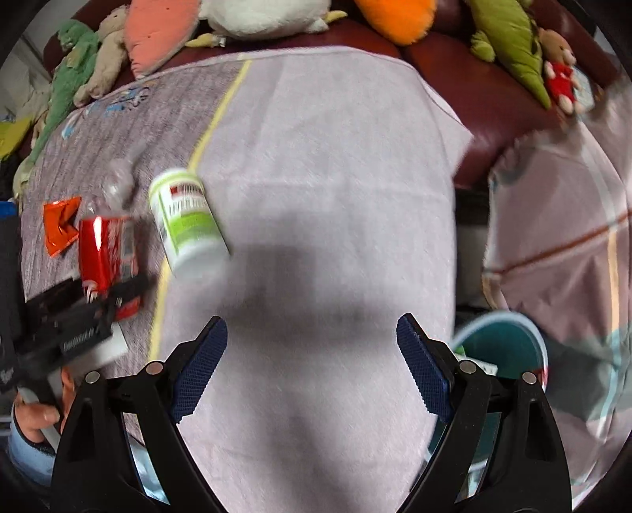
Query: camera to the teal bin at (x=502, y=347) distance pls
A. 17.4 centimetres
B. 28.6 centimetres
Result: B. 28.6 centimetres
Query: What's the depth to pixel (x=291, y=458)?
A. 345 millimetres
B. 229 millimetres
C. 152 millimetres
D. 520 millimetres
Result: C. 152 millimetres
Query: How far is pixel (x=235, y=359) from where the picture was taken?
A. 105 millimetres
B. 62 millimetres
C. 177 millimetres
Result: C. 177 millimetres
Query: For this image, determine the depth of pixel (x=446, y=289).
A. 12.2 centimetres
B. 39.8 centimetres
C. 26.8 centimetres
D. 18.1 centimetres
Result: D. 18.1 centimetres
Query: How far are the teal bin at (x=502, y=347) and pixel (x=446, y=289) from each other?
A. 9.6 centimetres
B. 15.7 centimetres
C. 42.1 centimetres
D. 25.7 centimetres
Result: D. 25.7 centimetres
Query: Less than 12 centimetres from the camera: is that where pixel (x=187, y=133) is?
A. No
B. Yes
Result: A. No
